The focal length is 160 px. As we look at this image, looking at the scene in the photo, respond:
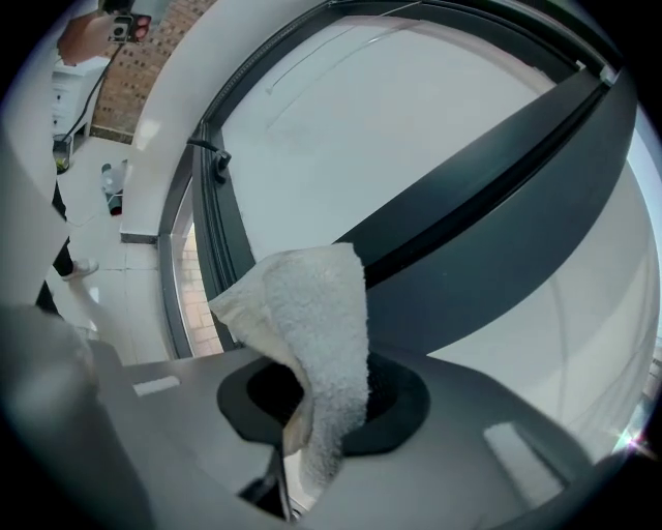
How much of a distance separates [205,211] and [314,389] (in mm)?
362

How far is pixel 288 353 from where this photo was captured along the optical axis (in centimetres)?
6.9

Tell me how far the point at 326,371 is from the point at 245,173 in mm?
425

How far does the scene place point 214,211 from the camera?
0.901ft

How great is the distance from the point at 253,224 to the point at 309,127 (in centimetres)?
21.3

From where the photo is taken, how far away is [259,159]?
0.986ft

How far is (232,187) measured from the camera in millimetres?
343

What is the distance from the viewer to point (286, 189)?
0.829ft

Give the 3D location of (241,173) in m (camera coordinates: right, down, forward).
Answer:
(-0.229, -0.220, 0.333)

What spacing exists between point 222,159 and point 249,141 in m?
0.088

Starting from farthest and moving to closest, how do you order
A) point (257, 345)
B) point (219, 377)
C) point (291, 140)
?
point (291, 140), point (257, 345), point (219, 377)

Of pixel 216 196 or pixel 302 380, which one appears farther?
pixel 216 196

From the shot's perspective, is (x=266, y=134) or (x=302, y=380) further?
(x=266, y=134)

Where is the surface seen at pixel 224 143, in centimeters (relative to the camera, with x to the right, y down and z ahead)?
(-38.2, -41.7, 41.3)

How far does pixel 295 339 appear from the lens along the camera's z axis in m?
0.069

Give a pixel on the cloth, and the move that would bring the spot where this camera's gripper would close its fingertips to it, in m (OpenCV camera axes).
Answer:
(316, 321), offset (-0.001, -0.024, -0.036)

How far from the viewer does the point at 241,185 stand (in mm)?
329

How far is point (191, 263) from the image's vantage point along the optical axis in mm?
943
